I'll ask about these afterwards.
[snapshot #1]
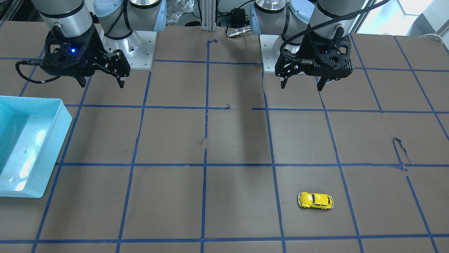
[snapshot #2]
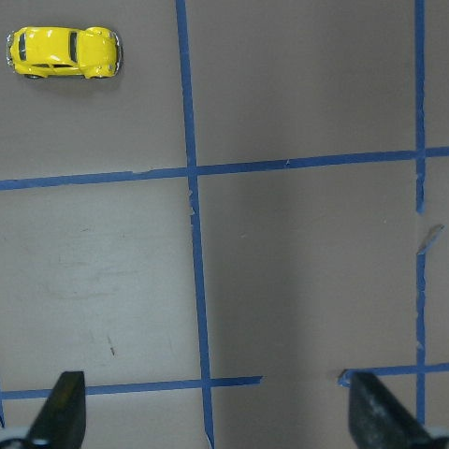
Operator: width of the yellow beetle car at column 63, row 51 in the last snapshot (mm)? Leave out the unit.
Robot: 45
